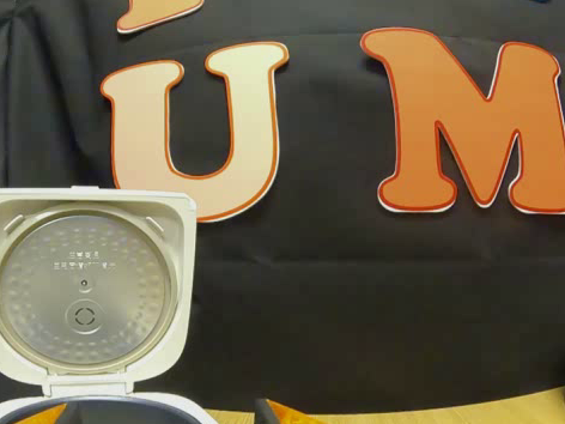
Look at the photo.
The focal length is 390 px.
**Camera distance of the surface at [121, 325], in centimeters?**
37.8 cm

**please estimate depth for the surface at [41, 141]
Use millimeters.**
696 mm

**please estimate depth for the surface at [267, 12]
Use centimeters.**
58.2 cm

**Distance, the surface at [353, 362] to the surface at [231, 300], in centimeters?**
23.1 cm

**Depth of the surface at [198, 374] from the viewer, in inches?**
23.6 in

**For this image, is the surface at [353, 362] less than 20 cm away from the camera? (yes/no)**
No

